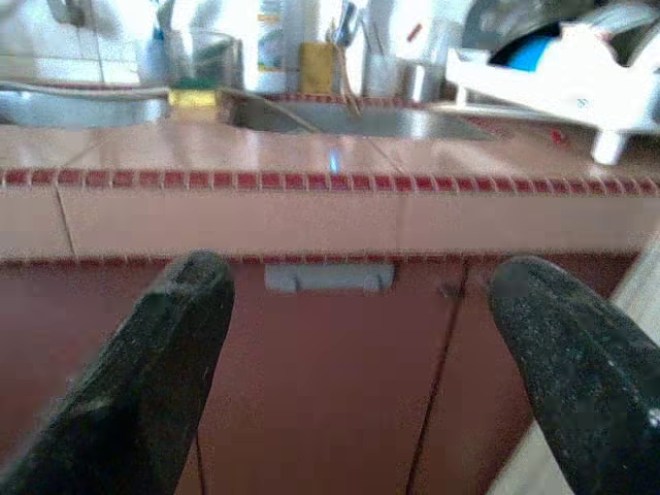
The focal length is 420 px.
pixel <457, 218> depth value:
14.8 inches
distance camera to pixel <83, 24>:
29.0 inches
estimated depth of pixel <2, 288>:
16.2 inches
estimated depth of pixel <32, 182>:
12.3 inches
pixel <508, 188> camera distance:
14.8 inches
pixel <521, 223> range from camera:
15.3 inches
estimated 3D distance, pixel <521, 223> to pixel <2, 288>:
20.0 inches
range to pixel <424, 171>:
15.0 inches
